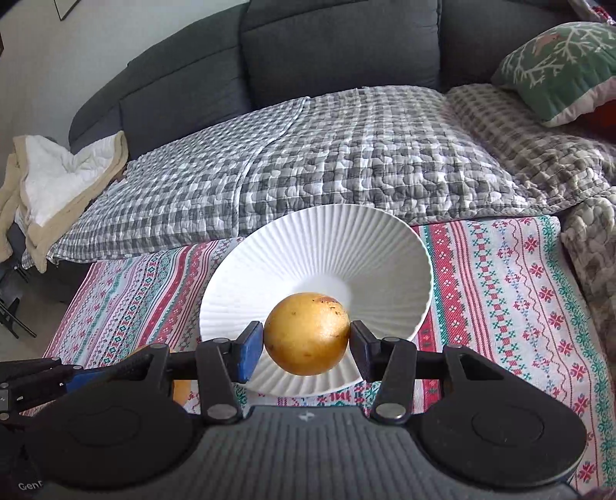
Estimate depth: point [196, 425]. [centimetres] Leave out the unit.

4.8

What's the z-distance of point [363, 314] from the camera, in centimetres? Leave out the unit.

23.2

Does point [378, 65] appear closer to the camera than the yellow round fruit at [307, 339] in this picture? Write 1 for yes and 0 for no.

0

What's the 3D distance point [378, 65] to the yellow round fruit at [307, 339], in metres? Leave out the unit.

0.706

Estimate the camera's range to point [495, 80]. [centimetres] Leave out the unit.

44.6

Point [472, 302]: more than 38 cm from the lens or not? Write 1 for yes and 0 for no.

0

